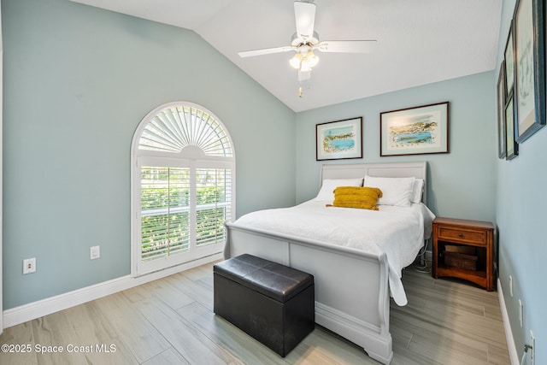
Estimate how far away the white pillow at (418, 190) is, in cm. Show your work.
Edge pixels: (419, 178), (415, 203)
Real span ≈ 32.8 cm
Apparent span = √((419 - 415)² + (203 - 178)²) = 25 px
Focal length ≈ 240 px
Distance = focal length × real span / apparent span = 240 × 32.8 / 25 = 314.9 cm
